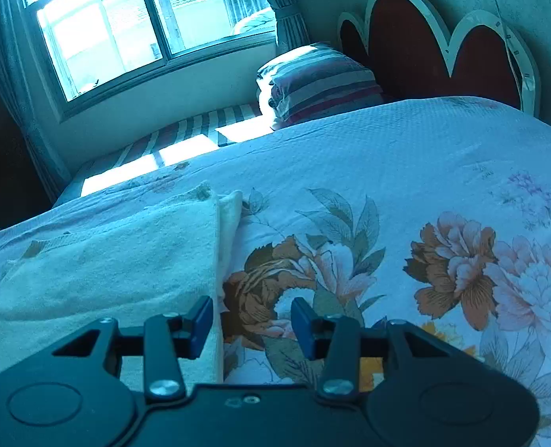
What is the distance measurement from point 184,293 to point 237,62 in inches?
71.86

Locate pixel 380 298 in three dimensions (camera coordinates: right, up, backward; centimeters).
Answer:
(7.8, -5.5, -20.3)

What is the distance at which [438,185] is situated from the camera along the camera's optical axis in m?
0.286

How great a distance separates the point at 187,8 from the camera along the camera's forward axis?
6.968 ft

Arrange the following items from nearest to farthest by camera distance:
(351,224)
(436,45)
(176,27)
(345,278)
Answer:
(345,278), (351,224), (436,45), (176,27)

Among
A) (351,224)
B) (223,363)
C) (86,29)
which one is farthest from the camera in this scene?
(86,29)

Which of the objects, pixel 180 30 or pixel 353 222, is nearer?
pixel 353 222

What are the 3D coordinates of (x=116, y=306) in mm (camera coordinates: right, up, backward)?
(-143, -75, -232)

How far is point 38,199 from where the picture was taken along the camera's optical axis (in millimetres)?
1777

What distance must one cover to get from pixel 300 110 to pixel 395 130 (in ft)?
2.761

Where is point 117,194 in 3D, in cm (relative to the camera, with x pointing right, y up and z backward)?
(-27.0, 5.2, -45.5)

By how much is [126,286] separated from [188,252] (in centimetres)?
7.0

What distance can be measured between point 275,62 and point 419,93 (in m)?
0.746

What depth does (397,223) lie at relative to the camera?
0.851 ft

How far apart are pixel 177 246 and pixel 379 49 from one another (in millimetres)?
1464

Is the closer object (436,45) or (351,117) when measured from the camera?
(351,117)

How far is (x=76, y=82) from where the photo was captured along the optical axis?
5.200 ft

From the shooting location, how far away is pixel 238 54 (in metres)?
1.655

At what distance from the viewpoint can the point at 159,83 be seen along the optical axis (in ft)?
5.415

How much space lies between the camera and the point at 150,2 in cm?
137.5

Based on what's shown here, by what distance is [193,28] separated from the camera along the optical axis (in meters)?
2.228

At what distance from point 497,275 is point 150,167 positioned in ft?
4.607

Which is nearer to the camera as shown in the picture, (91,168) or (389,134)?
(389,134)
